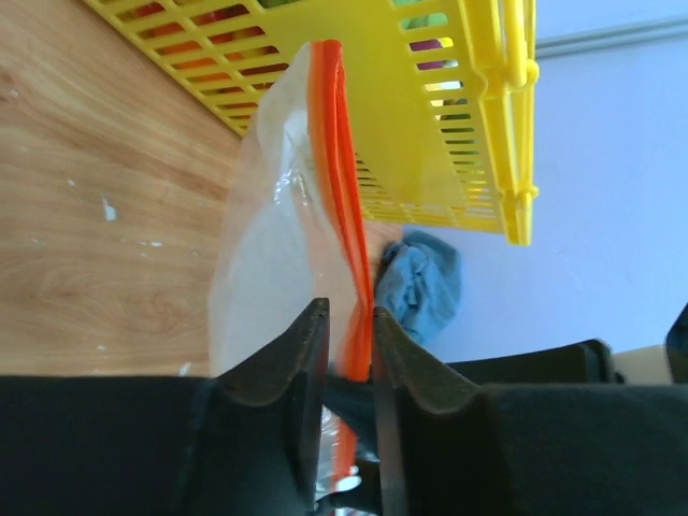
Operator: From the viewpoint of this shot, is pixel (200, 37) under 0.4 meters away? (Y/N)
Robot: Y
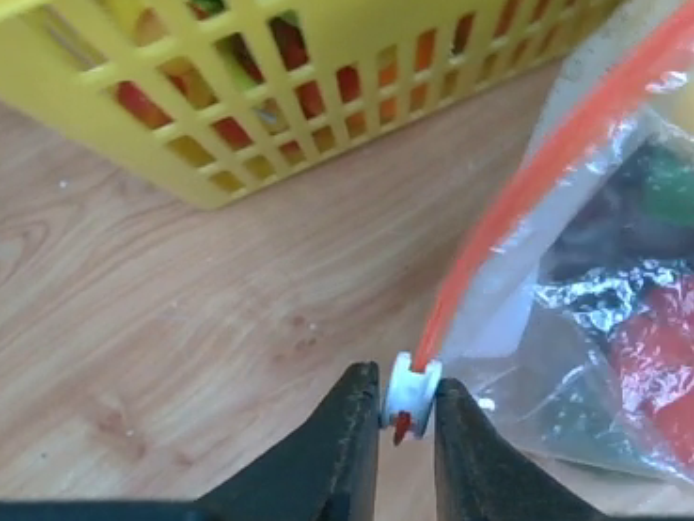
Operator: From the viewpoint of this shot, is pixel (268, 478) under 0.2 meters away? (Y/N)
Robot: Y
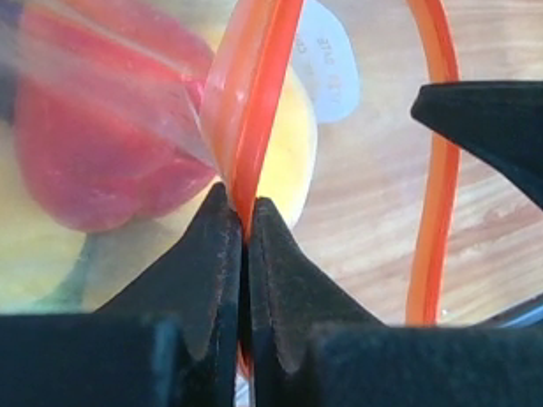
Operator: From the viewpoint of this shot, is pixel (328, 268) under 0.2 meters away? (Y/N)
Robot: N
